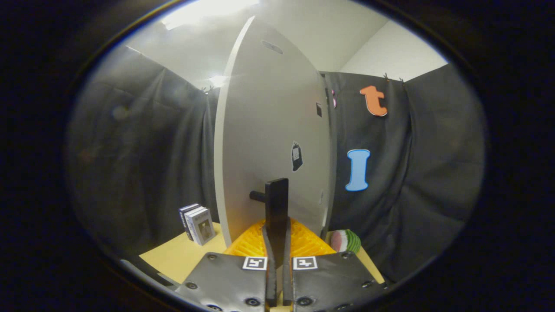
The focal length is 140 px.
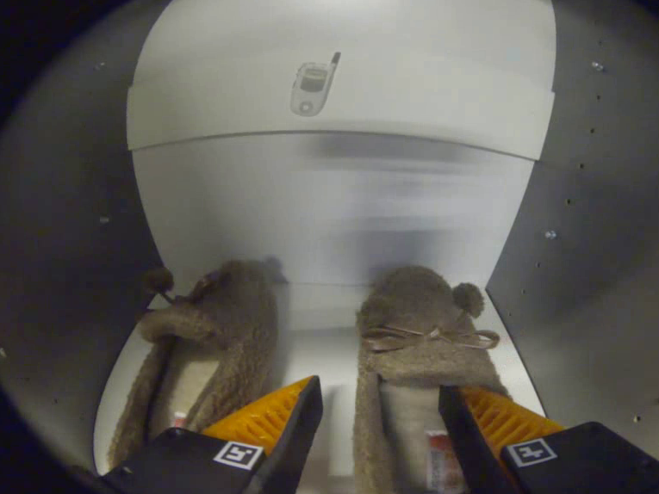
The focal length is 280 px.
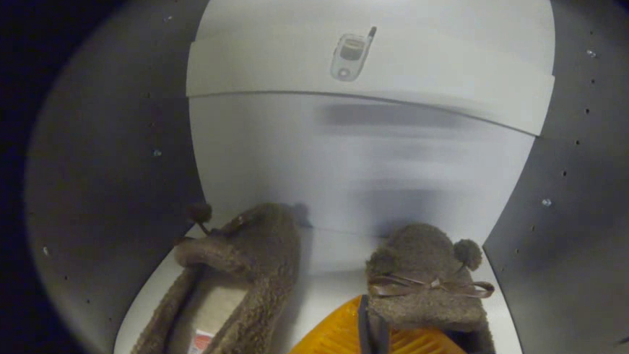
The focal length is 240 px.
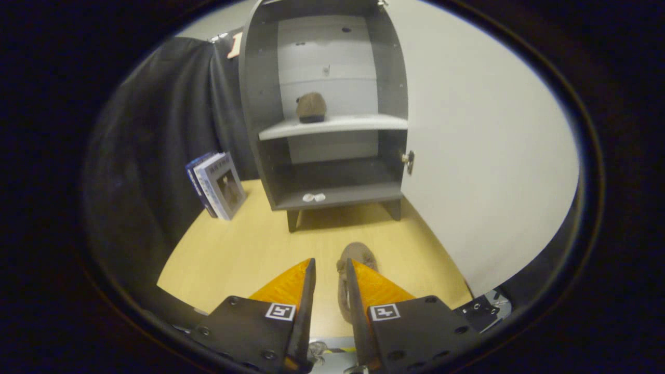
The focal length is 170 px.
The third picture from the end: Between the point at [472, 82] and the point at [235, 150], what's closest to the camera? point at [472, 82]
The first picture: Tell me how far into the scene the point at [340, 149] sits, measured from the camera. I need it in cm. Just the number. 82.1
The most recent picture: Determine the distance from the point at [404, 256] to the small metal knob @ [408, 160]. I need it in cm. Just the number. 27.9
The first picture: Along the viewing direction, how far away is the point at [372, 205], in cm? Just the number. 77.6
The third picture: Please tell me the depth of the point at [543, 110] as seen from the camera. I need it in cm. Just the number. 12.7
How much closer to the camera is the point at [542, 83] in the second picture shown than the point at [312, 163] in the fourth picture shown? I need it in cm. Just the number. 50.8
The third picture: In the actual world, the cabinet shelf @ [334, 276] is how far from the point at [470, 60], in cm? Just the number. 24.0
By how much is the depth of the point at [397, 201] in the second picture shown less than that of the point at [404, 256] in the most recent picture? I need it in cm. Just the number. 18.4
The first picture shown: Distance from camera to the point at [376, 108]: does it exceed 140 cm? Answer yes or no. no
